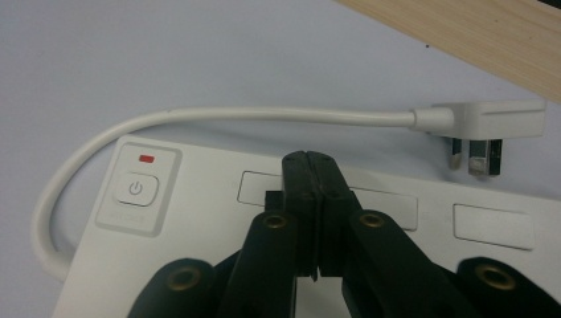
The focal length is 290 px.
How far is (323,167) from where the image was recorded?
90mm

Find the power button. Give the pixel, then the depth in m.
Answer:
(136, 190), 0.123 m

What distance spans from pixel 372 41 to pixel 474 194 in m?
0.108

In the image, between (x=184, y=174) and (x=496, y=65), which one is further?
(x=496, y=65)

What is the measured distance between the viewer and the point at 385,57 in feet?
0.569

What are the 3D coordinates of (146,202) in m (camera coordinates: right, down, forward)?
(-0.056, 0.018, 0.121)

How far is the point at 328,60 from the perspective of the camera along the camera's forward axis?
175 mm

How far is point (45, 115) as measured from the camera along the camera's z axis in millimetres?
169

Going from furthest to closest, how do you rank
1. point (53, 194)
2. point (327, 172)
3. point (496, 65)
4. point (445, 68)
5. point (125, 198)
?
point (496, 65)
point (445, 68)
point (53, 194)
point (125, 198)
point (327, 172)

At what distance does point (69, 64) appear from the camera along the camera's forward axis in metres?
0.182

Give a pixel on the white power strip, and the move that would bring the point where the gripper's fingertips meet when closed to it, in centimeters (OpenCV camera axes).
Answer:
(220,208), offset (-3.4, 1.4, 0.8)

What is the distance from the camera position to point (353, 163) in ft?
0.499

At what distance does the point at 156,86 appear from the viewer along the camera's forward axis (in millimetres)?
173

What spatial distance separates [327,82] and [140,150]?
0.107m

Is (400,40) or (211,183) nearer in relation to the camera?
(211,183)

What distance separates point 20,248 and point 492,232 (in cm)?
21.8

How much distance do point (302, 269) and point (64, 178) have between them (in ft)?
0.462

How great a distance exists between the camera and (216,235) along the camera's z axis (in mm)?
117

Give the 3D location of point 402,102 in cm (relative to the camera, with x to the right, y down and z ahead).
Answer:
(7.0, -3.2, 16.3)
